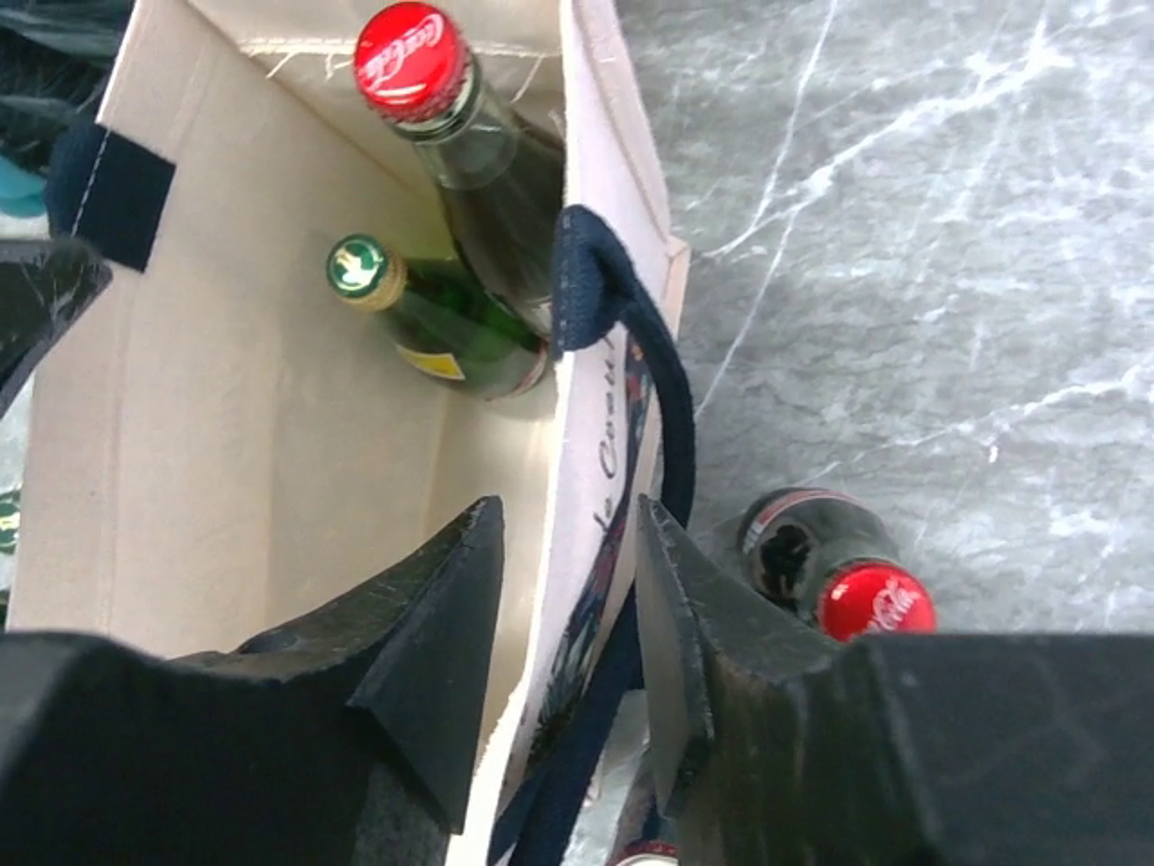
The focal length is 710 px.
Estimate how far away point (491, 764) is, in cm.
17.6
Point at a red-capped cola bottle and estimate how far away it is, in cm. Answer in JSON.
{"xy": [806, 527], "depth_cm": 24.2}
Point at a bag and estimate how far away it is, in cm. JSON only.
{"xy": [238, 446], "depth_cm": 28.6}
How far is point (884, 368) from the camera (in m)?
0.407
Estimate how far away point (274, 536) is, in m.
0.311
